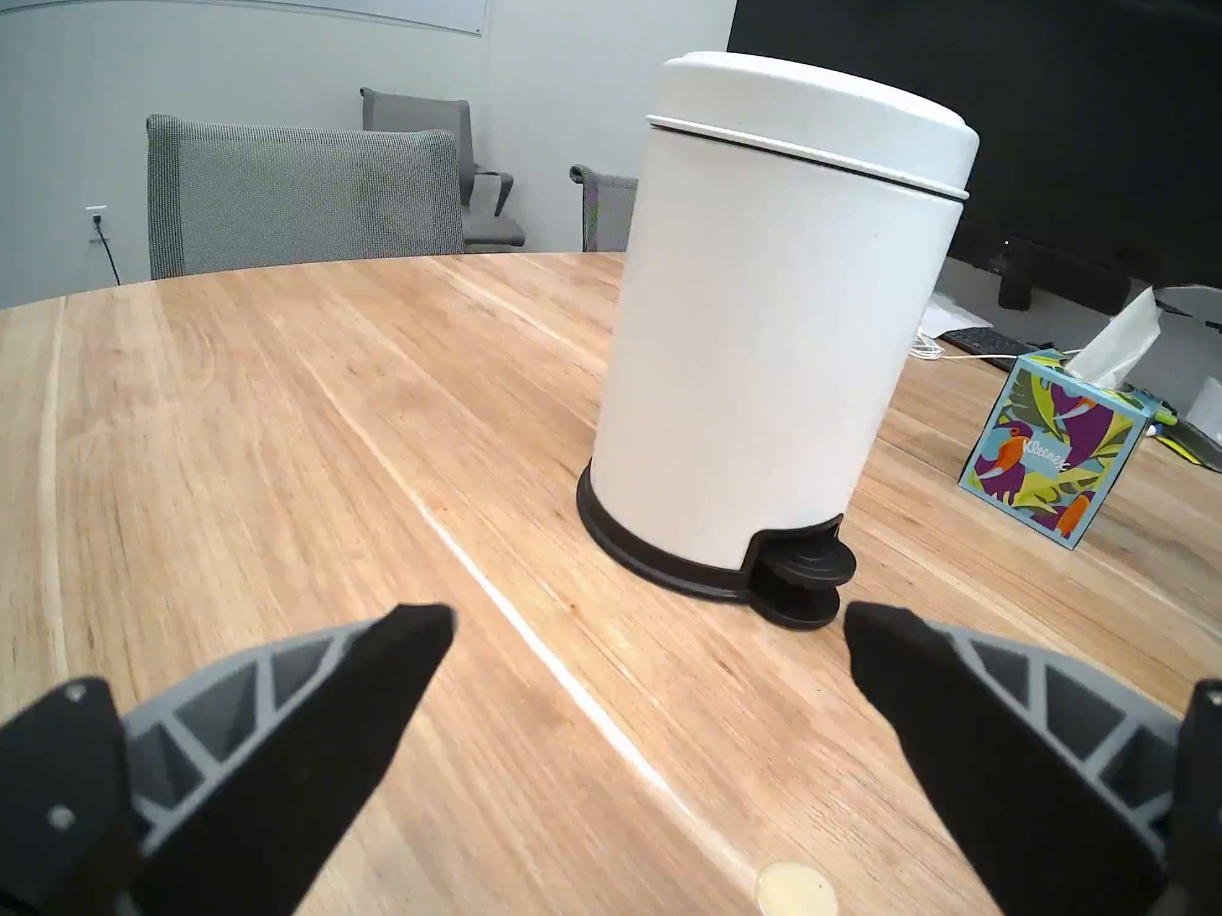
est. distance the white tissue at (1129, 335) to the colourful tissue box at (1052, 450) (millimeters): 109
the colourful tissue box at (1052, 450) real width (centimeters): 11
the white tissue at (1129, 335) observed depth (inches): 17
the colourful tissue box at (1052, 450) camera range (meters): 0.47
